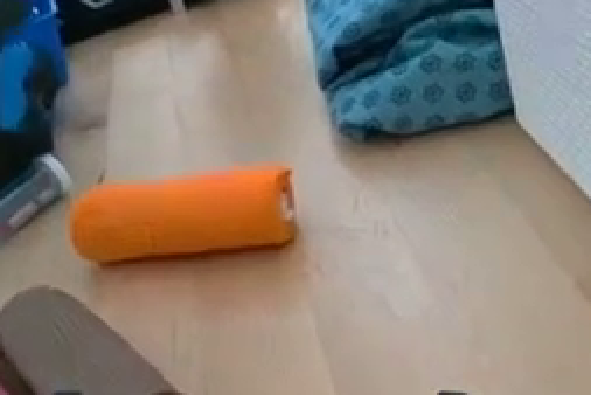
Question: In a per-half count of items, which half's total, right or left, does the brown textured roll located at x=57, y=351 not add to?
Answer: right

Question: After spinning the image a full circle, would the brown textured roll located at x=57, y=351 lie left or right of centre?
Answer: left

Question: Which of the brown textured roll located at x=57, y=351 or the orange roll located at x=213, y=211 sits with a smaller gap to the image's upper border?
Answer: the orange roll

